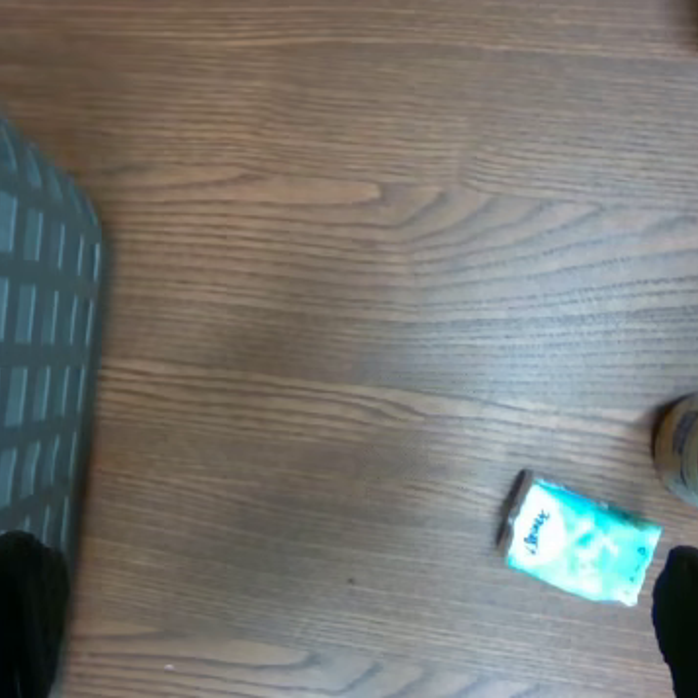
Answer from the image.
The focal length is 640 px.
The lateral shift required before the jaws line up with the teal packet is twelve centimetres right.
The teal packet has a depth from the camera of thirty-four centimetres.
